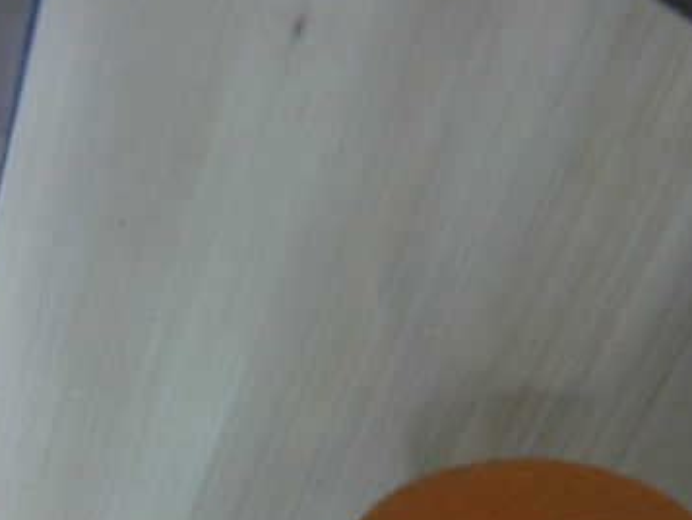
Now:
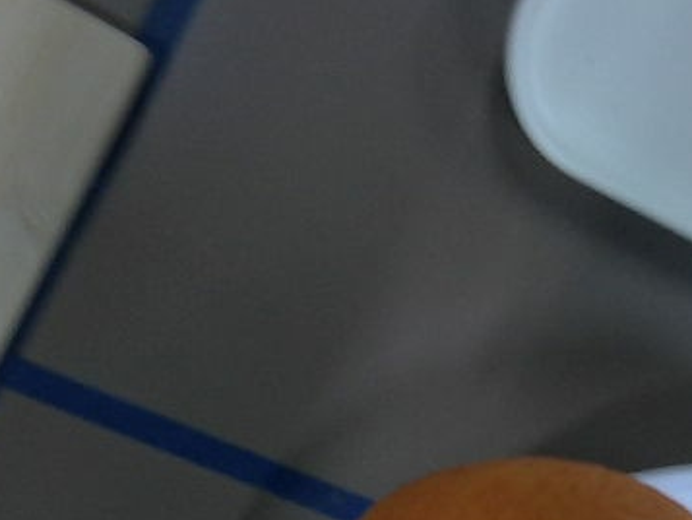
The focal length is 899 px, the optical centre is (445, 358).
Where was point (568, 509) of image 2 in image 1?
moved
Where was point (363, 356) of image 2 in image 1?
out of view
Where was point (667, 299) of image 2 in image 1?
out of view
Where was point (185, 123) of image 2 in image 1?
out of view
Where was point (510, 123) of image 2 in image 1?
out of view
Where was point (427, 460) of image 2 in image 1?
out of view
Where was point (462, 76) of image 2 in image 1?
out of view
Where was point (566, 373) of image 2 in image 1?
out of view
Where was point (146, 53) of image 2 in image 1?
out of view
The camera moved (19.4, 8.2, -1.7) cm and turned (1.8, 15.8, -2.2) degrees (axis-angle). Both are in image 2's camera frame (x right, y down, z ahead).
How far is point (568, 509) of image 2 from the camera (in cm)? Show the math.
Same point in image 1: it moved, so can't triangulate
Depth ≈ 14.6 cm
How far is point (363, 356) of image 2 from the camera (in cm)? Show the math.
Same point in image 1: out of view, so can't triangulate
Depth ≈ 25.5 cm
